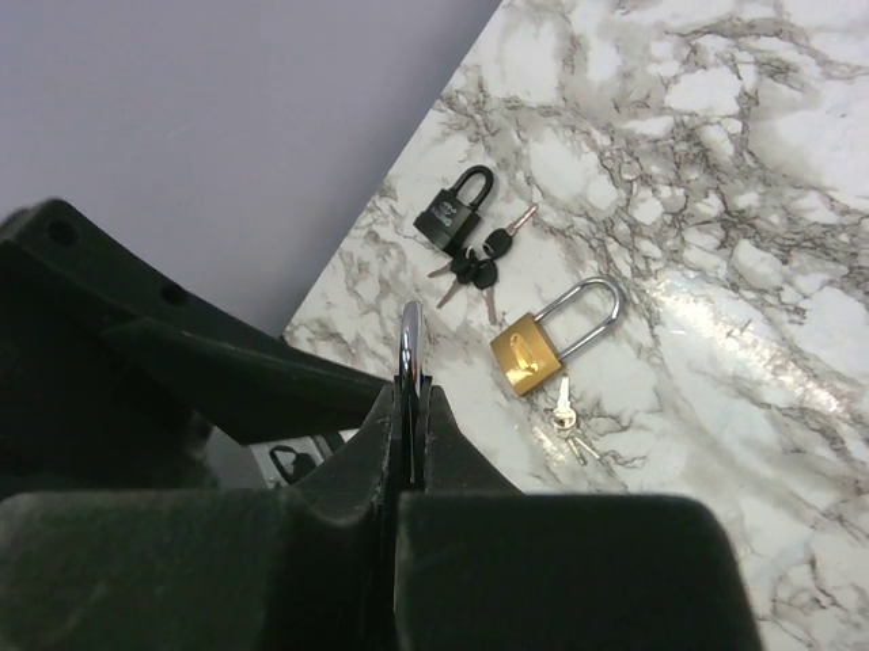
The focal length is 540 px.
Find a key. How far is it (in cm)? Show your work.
Position in the image: (498, 240)
Opposite edges: (487, 254), (536, 205)
Size in pixels = √((536 - 487)² + (254 - 205)²) = 69 px
True size ≈ 6.2 cm
Distance = focal length · true size / size in pixels = 540 · 6.2 / 69 = 48.5 cm
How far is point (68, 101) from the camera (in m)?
0.445
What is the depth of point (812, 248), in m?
0.340
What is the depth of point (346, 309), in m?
0.614
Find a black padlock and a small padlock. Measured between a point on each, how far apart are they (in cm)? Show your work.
Black padlock: pixel (448, 220), depth ≈ 50.9 cm
Small padlock: pixel (526, 356), depth ≈ 43.7 cm
Offset in the image plane ≈ 14.0 cm
Depth offset = 50.9 - 43.7 = 7.2 cm
Total distance = √(offset in the image plane² + depth offset²) = √(14.0² + 7.2²) = 15.7 cm
